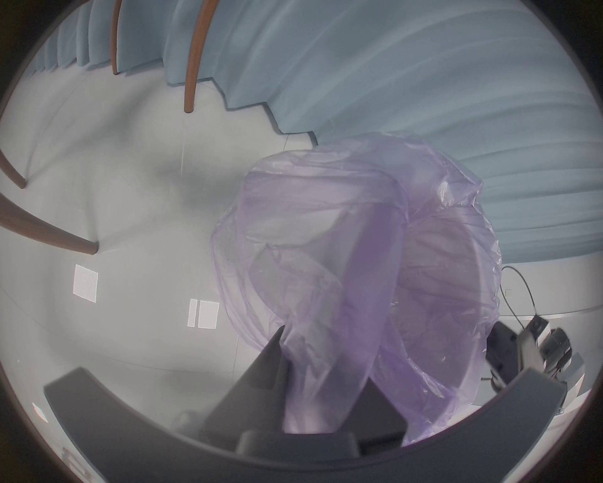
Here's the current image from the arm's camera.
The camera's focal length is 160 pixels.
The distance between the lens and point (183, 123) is 31.4 cm.
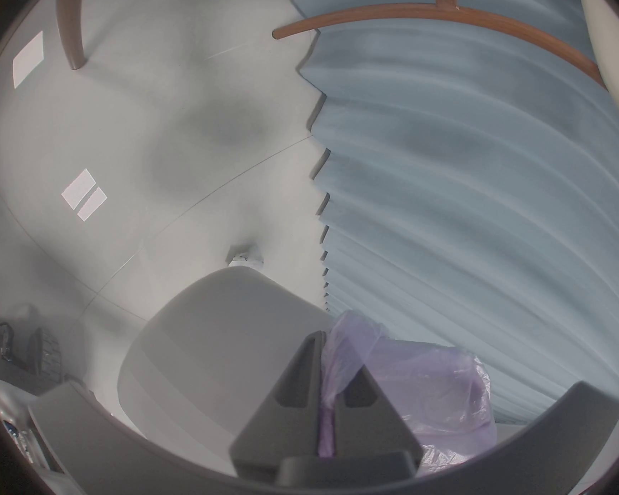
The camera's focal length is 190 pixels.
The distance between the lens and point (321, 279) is 132.0 cm.
